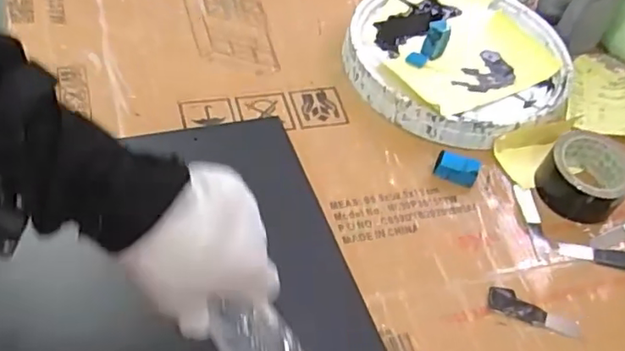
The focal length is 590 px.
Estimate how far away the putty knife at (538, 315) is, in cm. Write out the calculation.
Edge pixels: (487, 295), (579, 330)
Real size across the line of sight ~ 9.8 cm
Size in pixels = sqrt((579 - 487)**2 + (330 - 295)**2) = 98 px
Distance = focal length * real size / size in pixels = 590 * 9.8 / 98 = 59.0 cm
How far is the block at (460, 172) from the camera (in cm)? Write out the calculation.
Edge pixels: (435, 161), (478, 175)
Real size across the line of sight ~ 5.2 cm
Size in pixels = sqrt((478 - 435)**2 + (175 - 161)**2) = 45 px
Distance = focal length * real size / size in pixels = 590 * 5.2 / 45 = 68.2 cm
